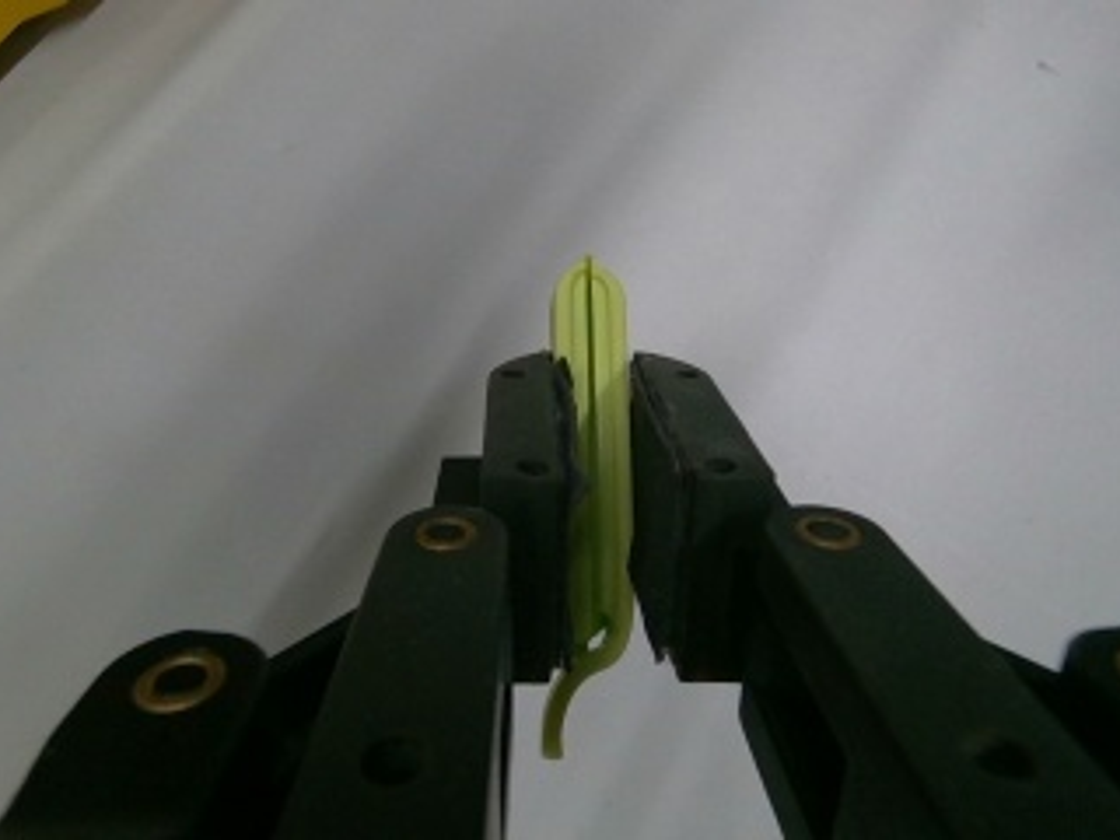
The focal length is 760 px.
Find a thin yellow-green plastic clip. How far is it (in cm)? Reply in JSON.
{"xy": [589, 344], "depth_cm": 9.8}
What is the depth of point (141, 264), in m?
0.166
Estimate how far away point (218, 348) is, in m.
0.162
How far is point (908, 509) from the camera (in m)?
0.160
